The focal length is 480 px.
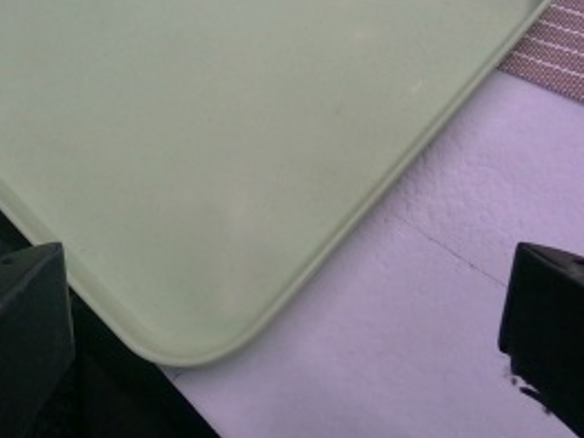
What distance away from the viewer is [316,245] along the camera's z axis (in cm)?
19.8

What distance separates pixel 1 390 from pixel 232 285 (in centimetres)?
12.9

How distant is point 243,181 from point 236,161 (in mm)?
12

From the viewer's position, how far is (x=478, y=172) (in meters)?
0.21

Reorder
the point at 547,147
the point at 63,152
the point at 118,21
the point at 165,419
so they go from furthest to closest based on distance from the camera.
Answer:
the point at 118,21 → the point at 63,152 → the point at 547,147 → the point at 165,419

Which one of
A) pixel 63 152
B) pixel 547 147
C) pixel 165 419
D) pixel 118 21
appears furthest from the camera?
pixel 118 21

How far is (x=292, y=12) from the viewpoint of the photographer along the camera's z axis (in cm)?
27.2

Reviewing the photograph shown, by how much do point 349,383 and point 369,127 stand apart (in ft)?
0.37

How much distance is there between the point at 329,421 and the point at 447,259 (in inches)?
2.98

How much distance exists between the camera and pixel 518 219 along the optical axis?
0.649 feet

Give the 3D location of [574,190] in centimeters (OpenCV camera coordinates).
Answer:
(11.0, -1.1, 20.2)

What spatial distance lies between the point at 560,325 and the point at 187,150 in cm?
18.1

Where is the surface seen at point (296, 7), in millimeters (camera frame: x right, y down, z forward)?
(1, -117, 273)

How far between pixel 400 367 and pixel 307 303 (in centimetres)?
4.0

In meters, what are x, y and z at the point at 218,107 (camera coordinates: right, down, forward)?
(-0.038, -0.056, 0.242)

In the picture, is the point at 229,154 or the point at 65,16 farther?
the point at 65,16

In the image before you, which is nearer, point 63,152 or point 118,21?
point 63,152

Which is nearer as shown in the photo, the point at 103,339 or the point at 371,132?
the point at 103,339

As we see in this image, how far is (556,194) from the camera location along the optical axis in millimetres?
202

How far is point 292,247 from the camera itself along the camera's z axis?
0.650 ft

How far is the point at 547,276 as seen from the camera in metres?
0.09

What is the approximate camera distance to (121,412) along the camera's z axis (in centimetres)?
17.4

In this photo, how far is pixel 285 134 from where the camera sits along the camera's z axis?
0.23 m
